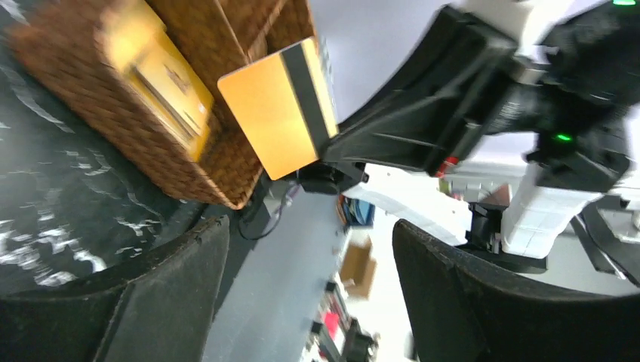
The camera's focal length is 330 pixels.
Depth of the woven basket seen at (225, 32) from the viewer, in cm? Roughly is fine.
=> Along the camera's viewing axis, the woven basket seen at (225, 32) is 27 centimeters out.
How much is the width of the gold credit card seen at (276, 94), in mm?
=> To grasp the gold credit card seen at (276, 94), the gripper must open about 54 millimeters.
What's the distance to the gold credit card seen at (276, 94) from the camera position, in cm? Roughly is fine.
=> The gold credit card seen at (276, 94) is at a depth of 18 centimeters.
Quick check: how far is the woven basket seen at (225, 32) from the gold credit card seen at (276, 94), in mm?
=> Measured point to point, the woven basket seen at (225, 32) and the gold credit card seen at (276, 94) are 136 millimeters apart.
